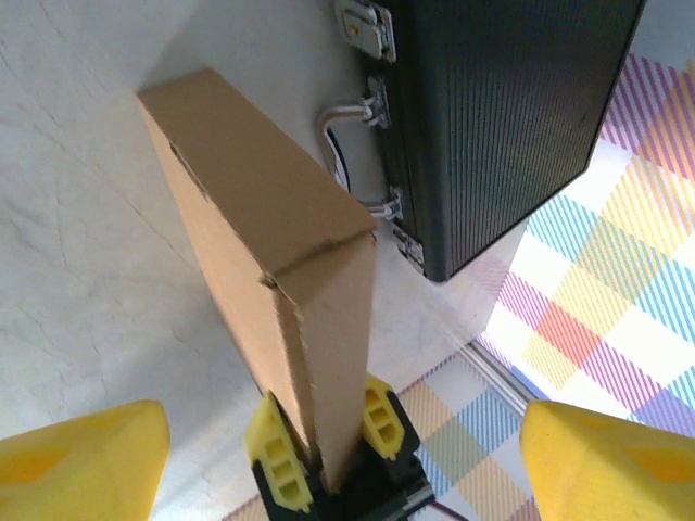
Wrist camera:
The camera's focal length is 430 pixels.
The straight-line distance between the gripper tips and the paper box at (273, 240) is 6.2 cm.
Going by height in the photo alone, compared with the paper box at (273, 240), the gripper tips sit lower.
